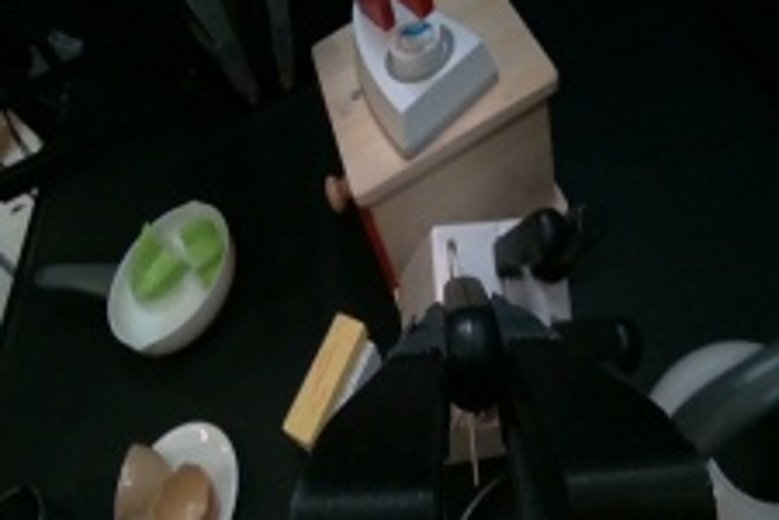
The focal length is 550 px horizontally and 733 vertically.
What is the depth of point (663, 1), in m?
0.568
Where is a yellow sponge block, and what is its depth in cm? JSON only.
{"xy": [347, 341], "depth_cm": 39.4}
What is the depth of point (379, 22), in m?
0.377
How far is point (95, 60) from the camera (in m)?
0.827
